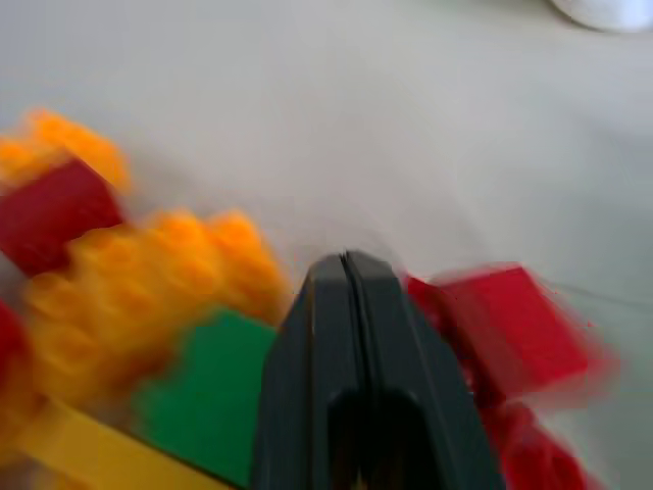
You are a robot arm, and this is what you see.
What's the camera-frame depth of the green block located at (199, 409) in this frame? 9.0 centimetres
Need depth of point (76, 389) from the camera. 10.2 centimetres
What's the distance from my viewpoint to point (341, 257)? 10.0 centimetres
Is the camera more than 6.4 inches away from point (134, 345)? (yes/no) no
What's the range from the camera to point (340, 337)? 6.2 centimetres
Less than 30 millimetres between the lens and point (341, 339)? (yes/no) no
